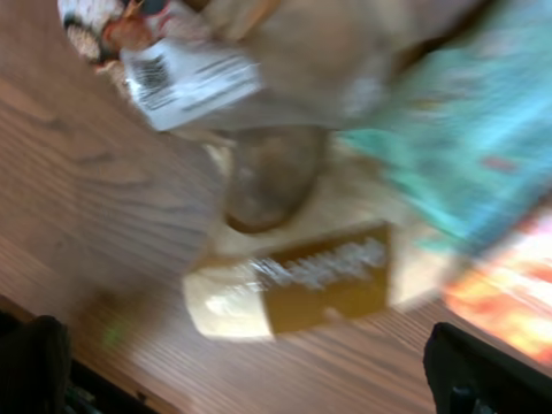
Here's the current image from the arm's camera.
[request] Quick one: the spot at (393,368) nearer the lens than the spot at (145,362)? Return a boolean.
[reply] true
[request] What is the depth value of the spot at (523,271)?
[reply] 7.3 inches
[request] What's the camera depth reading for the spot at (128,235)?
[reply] 10.1 inches
